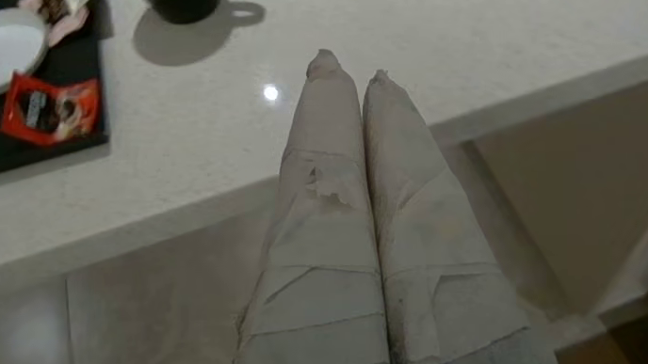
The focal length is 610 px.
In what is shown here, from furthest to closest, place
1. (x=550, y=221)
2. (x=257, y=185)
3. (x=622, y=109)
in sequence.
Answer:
(x=550, y=221) > (x=622, y=109) > (x=257, y=185)

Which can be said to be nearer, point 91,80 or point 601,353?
point 91,80

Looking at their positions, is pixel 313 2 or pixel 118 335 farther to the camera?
pixel 118 335

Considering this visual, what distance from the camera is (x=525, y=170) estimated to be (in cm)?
112.6

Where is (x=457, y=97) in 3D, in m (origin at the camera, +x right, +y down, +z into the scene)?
(0.107, -0.068, 0.483)

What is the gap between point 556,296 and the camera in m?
1.231

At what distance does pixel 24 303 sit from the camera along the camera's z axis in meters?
1.306

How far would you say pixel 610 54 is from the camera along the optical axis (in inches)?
19.59

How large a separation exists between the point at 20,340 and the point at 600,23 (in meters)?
1.241

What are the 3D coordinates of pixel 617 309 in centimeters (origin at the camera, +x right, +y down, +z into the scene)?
(57.6, 24.8, 122.3)

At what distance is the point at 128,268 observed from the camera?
1341 millimetres

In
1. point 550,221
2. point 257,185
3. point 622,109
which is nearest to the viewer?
point 257,185

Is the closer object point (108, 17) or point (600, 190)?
point (108, 17)

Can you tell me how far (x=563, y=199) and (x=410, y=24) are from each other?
0.628 m

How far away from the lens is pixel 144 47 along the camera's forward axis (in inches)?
21.10

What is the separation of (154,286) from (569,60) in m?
1.047

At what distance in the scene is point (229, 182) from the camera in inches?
17.64

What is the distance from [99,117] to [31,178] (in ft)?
0.227

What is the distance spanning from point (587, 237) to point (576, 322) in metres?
0.280

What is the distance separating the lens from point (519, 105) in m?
0.491

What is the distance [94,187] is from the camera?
0.457 meters

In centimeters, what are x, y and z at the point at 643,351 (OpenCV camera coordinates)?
(60.5, 32.1, 118.3)

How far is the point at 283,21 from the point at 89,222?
0.800 feet
